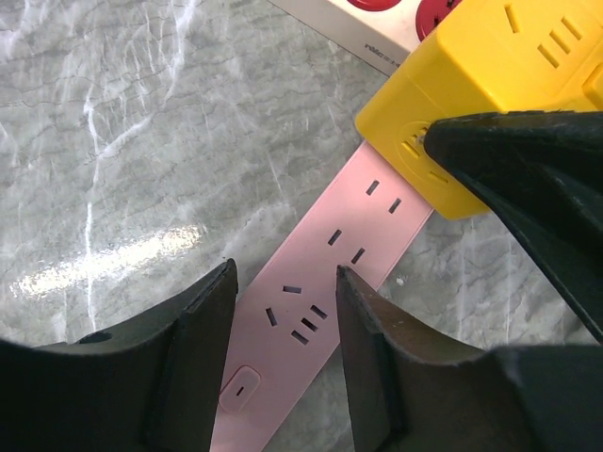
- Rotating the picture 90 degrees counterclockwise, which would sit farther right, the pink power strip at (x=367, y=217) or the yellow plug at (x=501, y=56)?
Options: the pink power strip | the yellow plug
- the pink power strip
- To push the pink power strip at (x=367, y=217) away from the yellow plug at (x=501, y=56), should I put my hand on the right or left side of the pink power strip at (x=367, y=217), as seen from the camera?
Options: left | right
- right
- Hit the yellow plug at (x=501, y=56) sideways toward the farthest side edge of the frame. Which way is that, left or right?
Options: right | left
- left
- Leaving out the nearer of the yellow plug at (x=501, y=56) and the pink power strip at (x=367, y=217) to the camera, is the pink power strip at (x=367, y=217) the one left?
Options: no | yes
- yes
